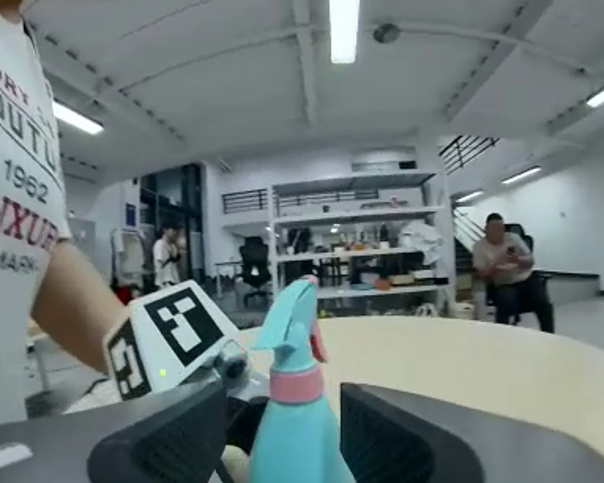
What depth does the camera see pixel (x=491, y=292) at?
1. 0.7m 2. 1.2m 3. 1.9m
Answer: 3
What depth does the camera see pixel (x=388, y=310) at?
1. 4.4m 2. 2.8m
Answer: 2
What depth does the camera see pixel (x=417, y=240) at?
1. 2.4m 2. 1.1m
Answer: 1
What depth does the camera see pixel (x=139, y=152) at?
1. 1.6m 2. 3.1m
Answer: 2
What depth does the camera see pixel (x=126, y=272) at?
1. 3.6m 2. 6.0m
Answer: 1
